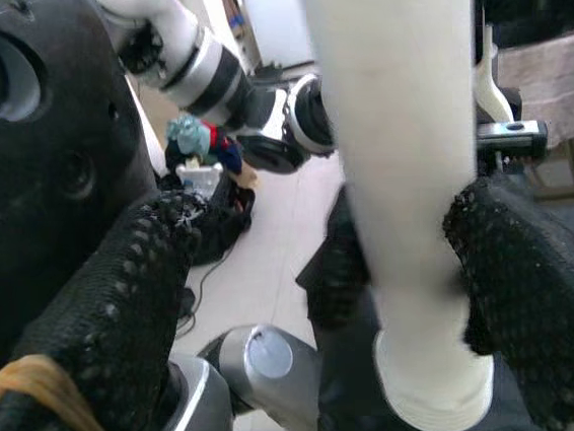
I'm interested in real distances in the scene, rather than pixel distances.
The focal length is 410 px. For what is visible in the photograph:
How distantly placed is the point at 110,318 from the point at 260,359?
1.280ft

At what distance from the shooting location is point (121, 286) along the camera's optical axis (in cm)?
6.6

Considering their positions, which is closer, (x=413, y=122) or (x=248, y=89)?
(x=413, y=122)

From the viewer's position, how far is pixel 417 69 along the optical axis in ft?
0.257

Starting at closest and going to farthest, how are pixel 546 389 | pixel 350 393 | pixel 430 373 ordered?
pixel 546 389 < pixel 430 373 < pixel 350 393

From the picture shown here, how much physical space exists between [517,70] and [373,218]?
2.679ft

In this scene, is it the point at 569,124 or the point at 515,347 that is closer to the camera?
the point at 515,347

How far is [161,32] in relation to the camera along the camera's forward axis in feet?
0.956

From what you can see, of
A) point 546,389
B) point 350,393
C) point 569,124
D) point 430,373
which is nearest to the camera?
point 546,389

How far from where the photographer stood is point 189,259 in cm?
9.3

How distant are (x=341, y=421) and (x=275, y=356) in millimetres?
177

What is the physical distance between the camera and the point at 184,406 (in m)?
0.349

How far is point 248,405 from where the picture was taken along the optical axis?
43.6 cm

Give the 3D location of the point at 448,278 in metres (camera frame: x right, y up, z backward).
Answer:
(0.043, -0.017, -0.109)

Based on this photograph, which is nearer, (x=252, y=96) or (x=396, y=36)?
(x=396, y=36)

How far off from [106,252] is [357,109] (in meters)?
0.056

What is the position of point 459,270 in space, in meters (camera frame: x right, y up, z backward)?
(0.045, -0.014, -0.108)

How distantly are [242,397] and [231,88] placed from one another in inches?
12.01

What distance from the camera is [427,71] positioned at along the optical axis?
0.258 ft

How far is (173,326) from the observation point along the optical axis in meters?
0.083

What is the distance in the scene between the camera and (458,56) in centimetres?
8.0

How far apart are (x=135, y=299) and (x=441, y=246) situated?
0.235 feet

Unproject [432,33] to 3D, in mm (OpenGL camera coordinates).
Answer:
(27, 34, -75)
